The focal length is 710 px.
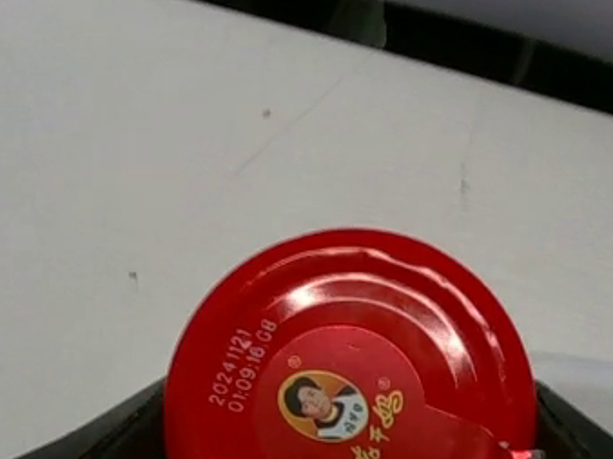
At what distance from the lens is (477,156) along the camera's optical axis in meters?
0.376

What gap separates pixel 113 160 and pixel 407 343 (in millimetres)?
304

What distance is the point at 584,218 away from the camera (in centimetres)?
35.4

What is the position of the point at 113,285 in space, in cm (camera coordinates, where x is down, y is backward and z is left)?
(2.9, -36.2, 9.5)

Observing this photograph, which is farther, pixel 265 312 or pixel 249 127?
pixel 249 127

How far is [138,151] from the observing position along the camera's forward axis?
39.6 centimetres

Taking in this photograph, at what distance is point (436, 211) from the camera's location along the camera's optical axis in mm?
364

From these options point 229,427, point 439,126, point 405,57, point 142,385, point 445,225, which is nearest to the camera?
point 229,427

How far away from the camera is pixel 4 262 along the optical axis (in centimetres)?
37.4

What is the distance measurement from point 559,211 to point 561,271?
0.110 ft

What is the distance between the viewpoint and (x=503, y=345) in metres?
0.118

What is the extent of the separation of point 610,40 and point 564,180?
0.298ft

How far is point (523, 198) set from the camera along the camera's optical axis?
363 mm

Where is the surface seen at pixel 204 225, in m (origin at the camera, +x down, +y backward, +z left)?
(-0.001, -0.372, 0.051)

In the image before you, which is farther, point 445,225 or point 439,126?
point 439,126

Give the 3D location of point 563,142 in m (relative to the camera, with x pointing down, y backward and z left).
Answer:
(-0.047, -0.375, -0.137)

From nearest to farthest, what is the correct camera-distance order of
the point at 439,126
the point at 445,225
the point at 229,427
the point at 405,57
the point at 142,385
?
the point at 229,427, the point at 142,385, the point at 445,225, the point at 439,126, the point at 405,57

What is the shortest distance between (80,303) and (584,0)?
0.303 metres

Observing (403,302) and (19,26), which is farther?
(19,26)

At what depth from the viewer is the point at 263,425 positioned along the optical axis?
0.115m

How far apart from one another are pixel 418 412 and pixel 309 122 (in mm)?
294

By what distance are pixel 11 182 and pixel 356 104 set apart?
186 mm

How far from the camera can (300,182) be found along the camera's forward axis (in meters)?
0.378
